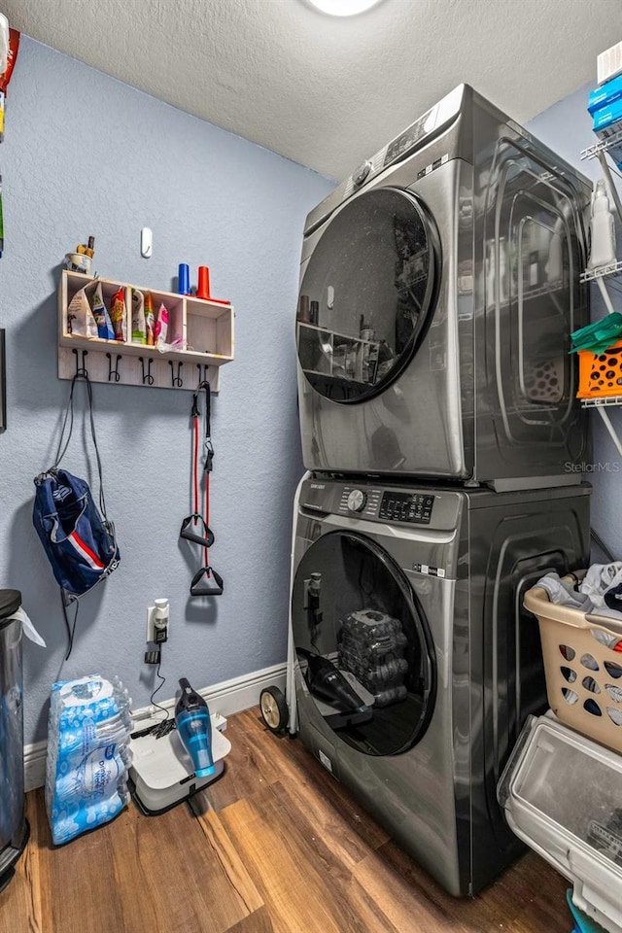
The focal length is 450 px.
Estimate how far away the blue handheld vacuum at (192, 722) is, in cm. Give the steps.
Endpoints: (185, 678), (200, 778)
Actual span ≈ 34.3 cm
Apparent span = √((200 - 185)² + (778 - 678)²) = 101 px
Distance = focal length · actual span / apparent span = 450 · 34.3 / 101 = 152.8 cm
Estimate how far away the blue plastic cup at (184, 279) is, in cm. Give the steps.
Endpoints: (184, 263), (184, 295)
Actual span ≈ 12.1 cm
Apparent span = 295 - 263 = 32 px
Distance = focal length · actual span / apparent span = 450 · 12.1 / 32 = 170.2 cm
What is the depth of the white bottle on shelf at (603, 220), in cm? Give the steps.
Endpoints: (602, 179), (597, 270)
Actual span ≈ 26.4 cm
Apparent span = √((602 - 597)² + (270 - 179)²) = 91 px
Distance = focal length · actual span / apparent span = 450 · 26.4 / 91 = 130.5 cm
